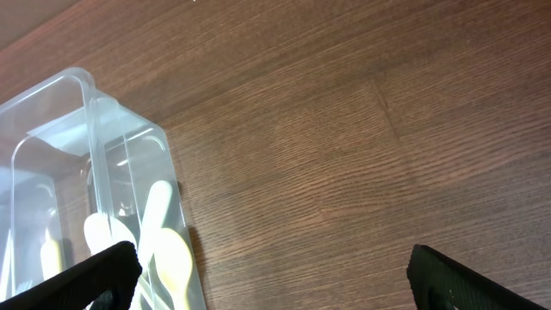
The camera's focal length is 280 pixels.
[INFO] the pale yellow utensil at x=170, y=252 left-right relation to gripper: Left
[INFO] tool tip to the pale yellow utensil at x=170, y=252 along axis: 10.7 centimetres
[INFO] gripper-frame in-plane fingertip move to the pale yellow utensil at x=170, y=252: Left 8.7 centimetres / down 10.3 centimetres
